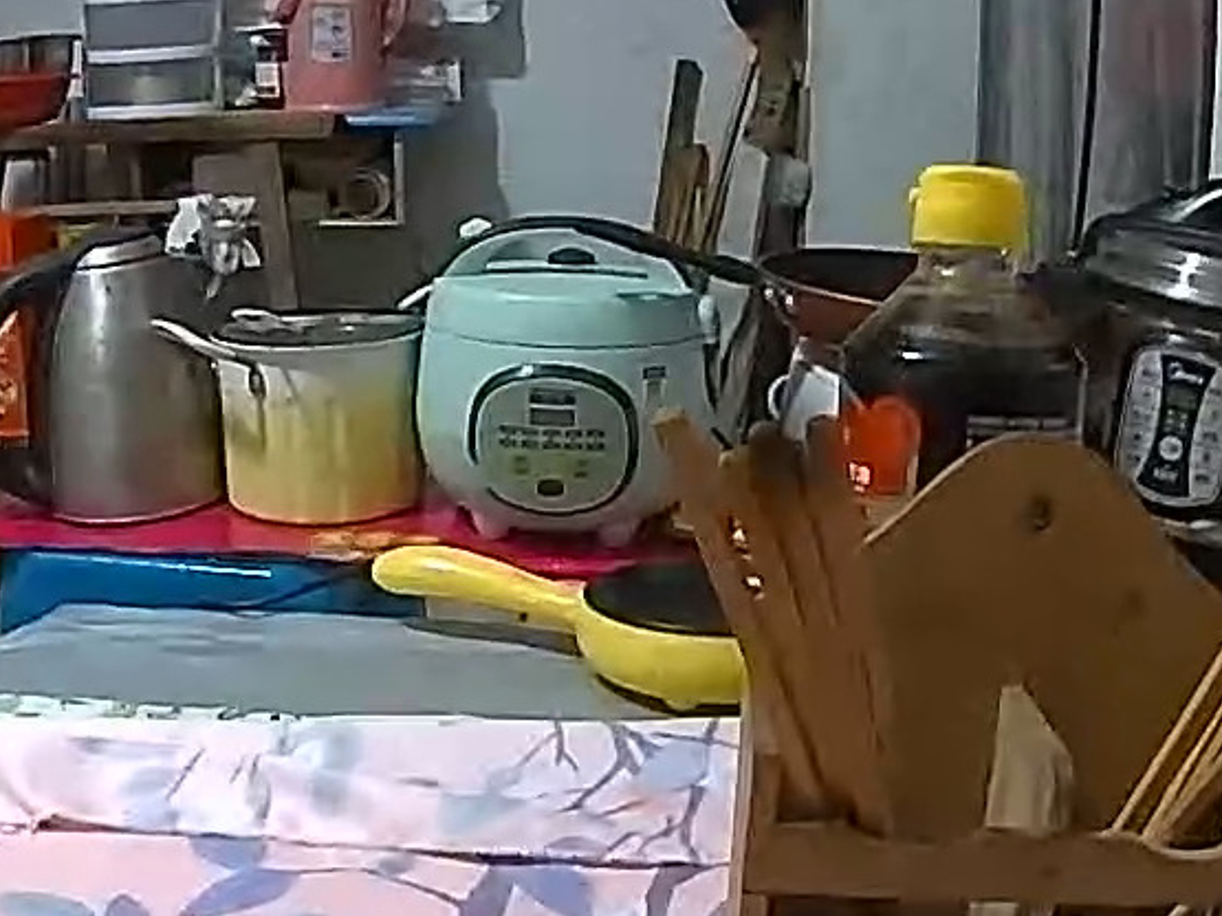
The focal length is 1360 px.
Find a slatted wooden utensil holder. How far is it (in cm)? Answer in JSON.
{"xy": [1031, 571], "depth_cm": 32.5}
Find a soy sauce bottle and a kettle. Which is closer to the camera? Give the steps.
Soy sauce bottle: at (958, 362), depth ≈ 35.3 cm
Kettle: at (126, 412), depth ≈ 102.0 cm
Comparison: 35.3 < 102.0
Answer: soy sauce bottle
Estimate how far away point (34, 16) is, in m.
2.377
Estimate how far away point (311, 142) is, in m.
2.108
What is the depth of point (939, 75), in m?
2.099
